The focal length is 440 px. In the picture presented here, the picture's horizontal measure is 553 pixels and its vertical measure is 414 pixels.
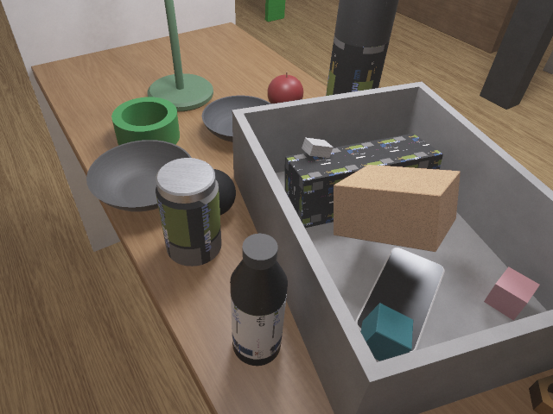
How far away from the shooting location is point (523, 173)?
527 millimetres

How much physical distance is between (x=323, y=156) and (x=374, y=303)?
0.20 meters

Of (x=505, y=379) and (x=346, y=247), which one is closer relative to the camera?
(x=505, y=379)

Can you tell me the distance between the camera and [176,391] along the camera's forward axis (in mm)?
1046

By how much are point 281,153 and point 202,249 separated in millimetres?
216

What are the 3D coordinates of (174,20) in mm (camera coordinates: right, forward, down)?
(-179, 756, -327)

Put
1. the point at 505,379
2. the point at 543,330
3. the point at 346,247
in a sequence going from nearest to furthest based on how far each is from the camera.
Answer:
the point at 543,330 → the point at 505,379 → the point at 346,247

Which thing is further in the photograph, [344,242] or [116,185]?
[116,185]

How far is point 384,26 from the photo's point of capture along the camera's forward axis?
0.67 meters

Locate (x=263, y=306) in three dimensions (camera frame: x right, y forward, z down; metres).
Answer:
(-0.011, 0.386, 0.088)

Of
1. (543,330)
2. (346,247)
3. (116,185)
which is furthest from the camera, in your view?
(116,185)

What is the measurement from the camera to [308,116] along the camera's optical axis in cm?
63.7

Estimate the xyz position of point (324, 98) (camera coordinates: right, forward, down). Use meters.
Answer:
(0.068, 0.634, -0.156)

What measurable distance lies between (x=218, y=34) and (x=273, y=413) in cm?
91.2

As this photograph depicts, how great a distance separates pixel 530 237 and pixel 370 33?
363 mm

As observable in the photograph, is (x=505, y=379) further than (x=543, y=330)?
Yes

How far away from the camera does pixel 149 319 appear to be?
1182mm

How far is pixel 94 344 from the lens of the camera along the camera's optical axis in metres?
1.12

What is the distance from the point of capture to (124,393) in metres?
1.03

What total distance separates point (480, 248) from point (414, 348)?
197mm

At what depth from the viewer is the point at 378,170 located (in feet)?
1.79

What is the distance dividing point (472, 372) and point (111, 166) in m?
0.54

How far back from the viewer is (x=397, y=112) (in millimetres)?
692
